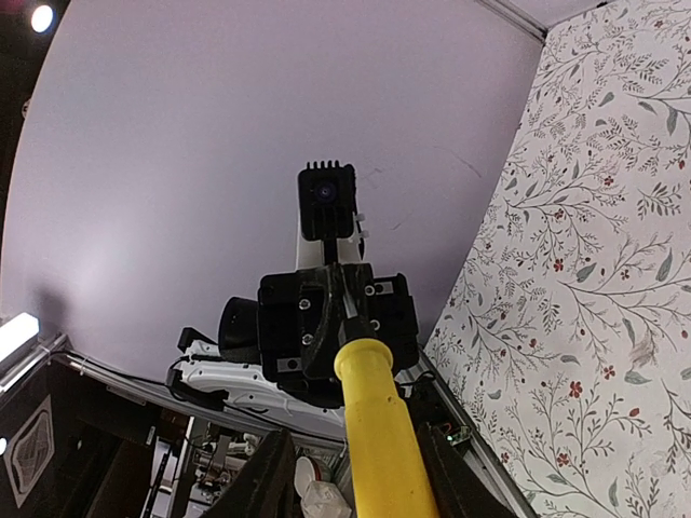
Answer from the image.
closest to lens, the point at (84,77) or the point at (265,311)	The point at (265,311).
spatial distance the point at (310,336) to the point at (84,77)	69.2 centimetres.
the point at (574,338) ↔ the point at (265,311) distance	33.9 centimetres.
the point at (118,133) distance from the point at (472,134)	67.6 centimetres.
